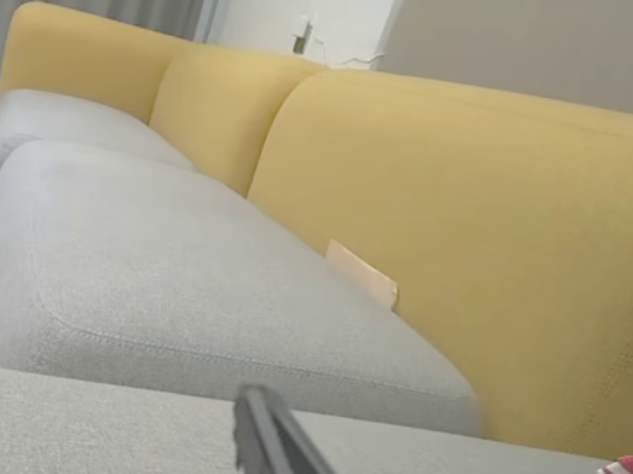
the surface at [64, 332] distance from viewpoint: 65.4 cm.
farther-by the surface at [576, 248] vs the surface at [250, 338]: 15.9 cm.
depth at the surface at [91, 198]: 106.4 cm.
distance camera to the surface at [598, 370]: 85.6 cm.
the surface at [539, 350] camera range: 90.6 cm.
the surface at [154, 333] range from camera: 69.5 cm.
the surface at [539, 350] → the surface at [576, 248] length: 12.2 cm.
